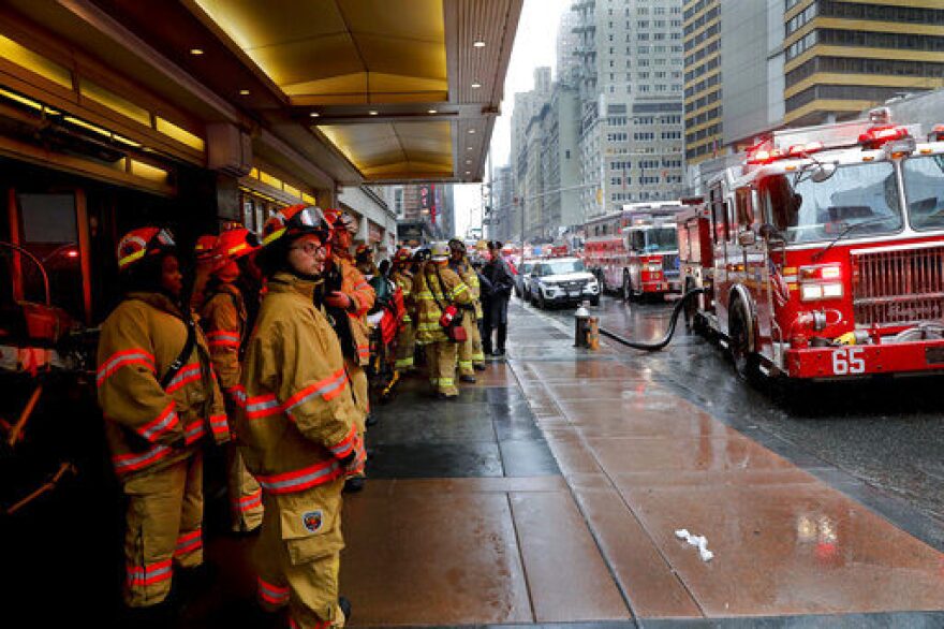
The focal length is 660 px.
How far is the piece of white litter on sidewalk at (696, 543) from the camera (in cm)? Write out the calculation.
Edge pixels: (677, 529), (712, 559)
True size ≈ 27.4 cm
Size in pixels = sqrt((712 - 677)^2 + (559 - 529)^2) = 46 px
Depth = focal length * true size / size in pixels = 660 * 27.4 / 46 = 393.1 cm
